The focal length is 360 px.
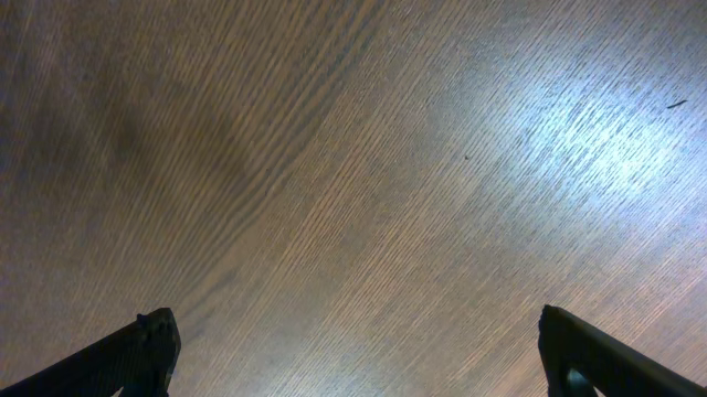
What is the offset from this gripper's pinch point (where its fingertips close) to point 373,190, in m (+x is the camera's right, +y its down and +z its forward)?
(0.014, -0.039, 0.121)

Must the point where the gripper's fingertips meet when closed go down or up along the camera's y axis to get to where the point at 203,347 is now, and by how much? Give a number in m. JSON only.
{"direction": "down", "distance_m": 0.072}

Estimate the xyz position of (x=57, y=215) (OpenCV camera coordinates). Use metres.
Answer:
(-0.174, 0.011, 0.212)

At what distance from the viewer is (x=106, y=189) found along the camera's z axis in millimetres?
207

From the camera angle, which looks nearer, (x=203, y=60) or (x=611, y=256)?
(x=203, y=60)

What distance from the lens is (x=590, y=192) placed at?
22.3 centimetres

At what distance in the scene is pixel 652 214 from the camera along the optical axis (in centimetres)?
23.0

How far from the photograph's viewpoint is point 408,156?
0.21 metres

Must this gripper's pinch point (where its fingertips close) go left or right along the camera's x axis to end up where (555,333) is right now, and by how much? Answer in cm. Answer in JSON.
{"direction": "right", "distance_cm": 4.8}

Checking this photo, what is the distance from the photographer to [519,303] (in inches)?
9.86

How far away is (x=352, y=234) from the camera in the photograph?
0.23m

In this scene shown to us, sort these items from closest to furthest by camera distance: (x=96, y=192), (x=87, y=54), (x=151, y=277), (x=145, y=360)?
(x=145, y=360)
(x=87, y=54)
(x=96, y=192)
(x=151, y=277)

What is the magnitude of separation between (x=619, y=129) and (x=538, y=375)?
0.19 metres

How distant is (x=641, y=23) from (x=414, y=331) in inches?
8.95

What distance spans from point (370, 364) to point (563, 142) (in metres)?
0.20

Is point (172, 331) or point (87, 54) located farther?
point (87, 54)

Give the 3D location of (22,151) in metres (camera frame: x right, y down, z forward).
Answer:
(-0.182, -0.025, 0.198)

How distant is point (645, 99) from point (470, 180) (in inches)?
4.27

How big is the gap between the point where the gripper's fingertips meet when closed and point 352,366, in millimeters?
192

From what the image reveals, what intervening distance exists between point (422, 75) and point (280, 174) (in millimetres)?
97

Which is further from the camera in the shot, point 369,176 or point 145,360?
point 369,176

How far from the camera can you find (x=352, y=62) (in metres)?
0.19

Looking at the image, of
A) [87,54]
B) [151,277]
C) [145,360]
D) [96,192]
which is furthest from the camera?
[151,277]

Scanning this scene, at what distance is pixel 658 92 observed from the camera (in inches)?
7.97

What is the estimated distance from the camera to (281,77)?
0.19 m

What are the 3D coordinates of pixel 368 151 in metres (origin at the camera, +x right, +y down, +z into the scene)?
(0.010, -0.026, 0.207)

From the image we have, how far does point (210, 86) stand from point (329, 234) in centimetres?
10.8
